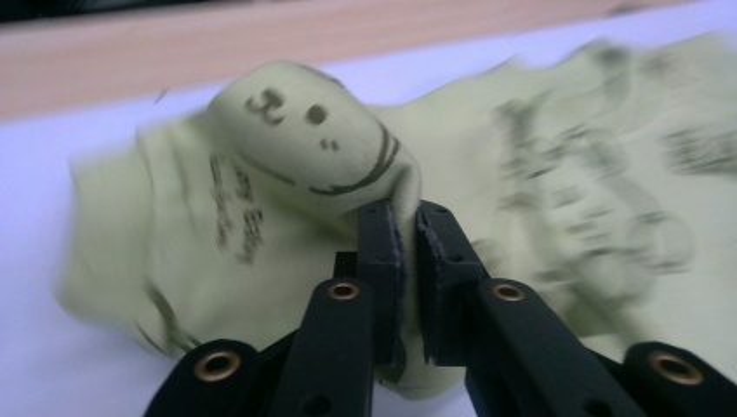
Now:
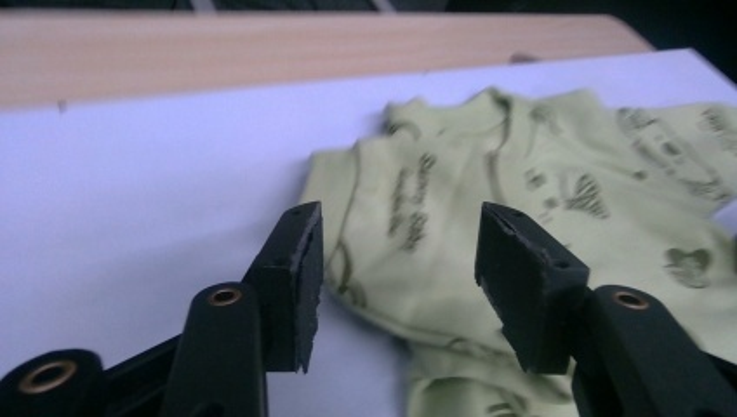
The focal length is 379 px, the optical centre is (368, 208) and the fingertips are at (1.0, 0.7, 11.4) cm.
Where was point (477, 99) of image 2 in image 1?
[576, 57]
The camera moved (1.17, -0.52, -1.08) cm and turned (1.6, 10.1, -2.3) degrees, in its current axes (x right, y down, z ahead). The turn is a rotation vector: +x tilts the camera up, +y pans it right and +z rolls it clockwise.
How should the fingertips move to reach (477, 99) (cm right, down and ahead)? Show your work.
Match in image 1: (576, 57)
Lens distortion: small, but the point shifts too little to triangulate reliably
Depth: about 24.4 cm
Right of the camera = (x - centre x) * depth / focal length = (477 - 368) * 24.4 / 379 = 7.0 cm
Down from the camera = (y - centre y) * depth / focal length = (99 - 208) * 24.4 / 379 = -7.0 cm
From the fingertips = (right, down, depth) - fingertips = (7.0, -7.0, 24.4) - (1.0, 0.7, 11.4) = (6.0, -7.7, 13.0) cm
Would the fingertips close on that exact spot? no
